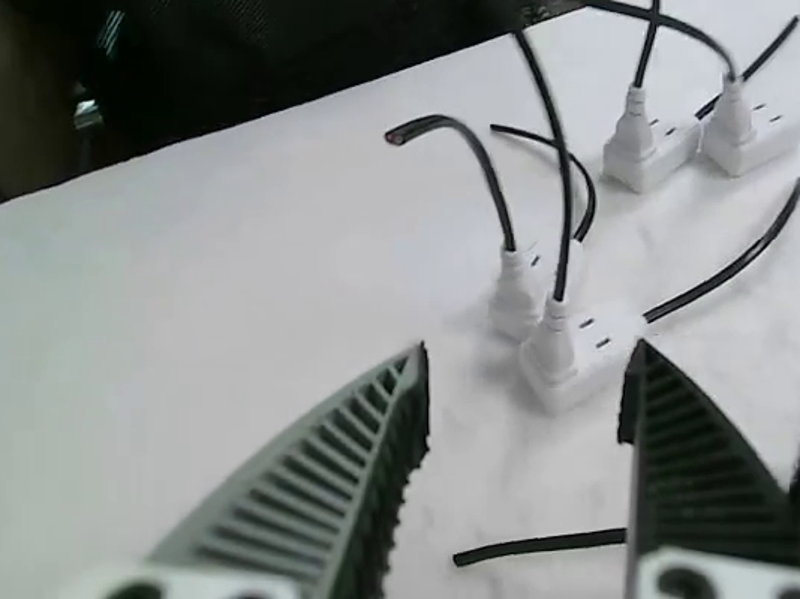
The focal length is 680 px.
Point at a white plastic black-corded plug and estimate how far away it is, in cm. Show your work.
Location: (643, 150)
Endpoints: (616, 127), (682, 164)
Size in the image = √((682 − 616)² + (164 − 127)²) = 76 px
True size ≈ 3.6 cm
Distance from the camera = focal length × true size ÷ size in the image = 680 × 3.6 ÷ 76 = 32.2 cm
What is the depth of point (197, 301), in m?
0.309
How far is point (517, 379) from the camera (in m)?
0.267
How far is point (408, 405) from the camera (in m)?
0.118
